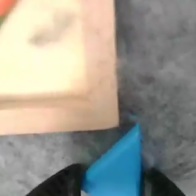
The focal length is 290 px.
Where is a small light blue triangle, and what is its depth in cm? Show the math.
Pixel: (118, 168)
Edge pixels: (83, 176), (141, 176)
Size in the image = 141 - 83 = 58 px
Physical size ≈ 2.4 cm
Distance = focal length * physical size / size in the image = 290 * 2.4 / 58 = 12.0 cm
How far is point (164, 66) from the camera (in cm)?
10.3
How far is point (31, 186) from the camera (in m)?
0.14
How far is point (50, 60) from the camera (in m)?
0.12
